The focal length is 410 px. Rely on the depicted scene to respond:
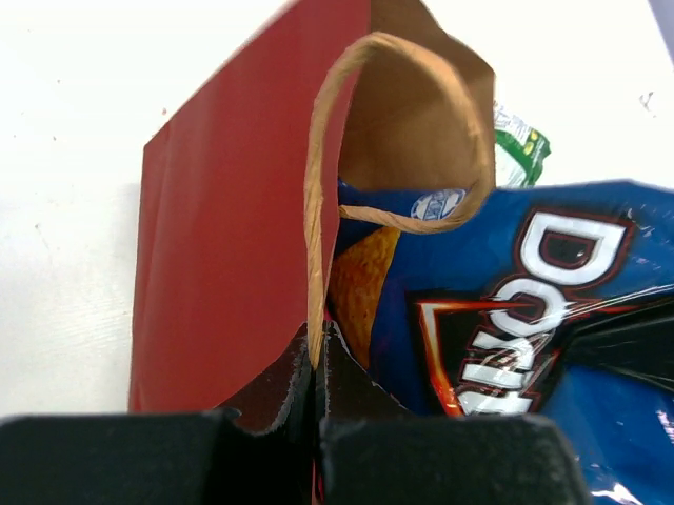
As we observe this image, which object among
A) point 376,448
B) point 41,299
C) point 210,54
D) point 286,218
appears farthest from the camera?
point 210,54

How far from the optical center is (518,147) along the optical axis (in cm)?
49.7

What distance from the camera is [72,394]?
35.9 cm

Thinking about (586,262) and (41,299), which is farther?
(41,299)

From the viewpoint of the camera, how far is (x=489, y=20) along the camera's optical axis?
1.911ft

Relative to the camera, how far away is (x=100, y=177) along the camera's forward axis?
1.319 feet

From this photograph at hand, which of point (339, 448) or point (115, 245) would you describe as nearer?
point (339, 448)

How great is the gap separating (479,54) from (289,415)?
0.614 metres

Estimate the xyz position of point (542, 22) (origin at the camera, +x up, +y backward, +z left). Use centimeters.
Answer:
(35.2, -61.1, -30.0)

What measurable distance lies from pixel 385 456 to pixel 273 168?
16.2 centimetres

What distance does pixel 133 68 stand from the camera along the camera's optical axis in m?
0.434

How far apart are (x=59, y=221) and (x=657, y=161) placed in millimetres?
787

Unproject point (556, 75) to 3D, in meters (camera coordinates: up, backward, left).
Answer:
(0.265, -0.596, -0.312)

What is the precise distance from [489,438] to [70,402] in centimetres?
42.7

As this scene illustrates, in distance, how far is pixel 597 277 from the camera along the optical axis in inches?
5.39

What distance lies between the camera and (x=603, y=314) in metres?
0.134

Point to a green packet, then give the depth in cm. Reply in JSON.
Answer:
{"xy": [518, 147], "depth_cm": 49.7}

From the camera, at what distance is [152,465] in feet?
0.101
